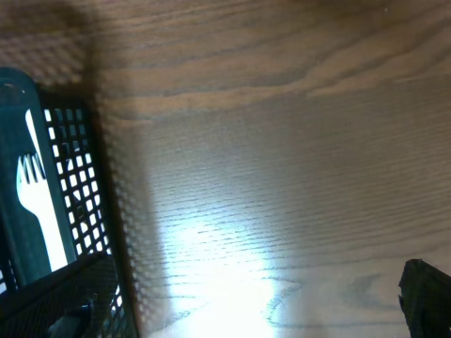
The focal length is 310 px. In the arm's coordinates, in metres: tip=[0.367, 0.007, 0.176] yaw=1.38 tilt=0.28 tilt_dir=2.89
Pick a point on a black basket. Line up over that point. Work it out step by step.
Black basket: at (2, 252)
Spot straight below the gripper: (253, 174)
Error right in the picture ~ -0.230 m
Error up in the picture ~ -0.072 m
Picture right, in the arm's axes = (cos(yaw), sin(yaw)) = (cos(1.38), sin(1.38)) = (0.190, 0.982)
Picture up, in the arm's axes = (-sin(yaw), cos(yaw)) = (-0.982, 0.190)
Move = error right * picture right + error up * picture up = -0.230 * (0.190, 0.982) + (-0.072) * (-0.982, 0.190) = (0.027, -0.240) m
New position = tip + move = (0.367, 0.007) + (0.027, -0.240) = (0.394, -0.233) m
Length of the move = sqrt(0.027**2 + (-0.240)**2) = 0.242 m
Lined up before the move (within 0.02 m)? 0.242 >= 0.02, so no
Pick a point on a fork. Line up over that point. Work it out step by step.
Fork: at (31, 182)
Spot straight below the gripper: (253, 174)
Error right in the picture ~ -0.197 m
Error up in the picture ~ -0.008 m
Picture right, in the arm's axes = (cos(yaw), sin(yaw)) = (cos(1.38), sin(1.38)) = (0.190, 0.982)
Picture up, in the arm's axes = (-sin(yaw), cos(yaw)) = (-0.982, 0.190)
Move = error right * picture right + error up * picture up = -0.197 * (0.190, 0.982) + (-0.008) * (-0.982, 0.190) = (-0.030, -0.195) m
New position = tip + move = (0.367, 0.007) + (-0.030, -0.195) = (0.337, -0.188) m
Length of the move = sqrt((-0.030)**2 + (-0.195)**2) = 0.197 m
Lined up before the move (within 0.02 m)? 0.197 >= 0.02, so no
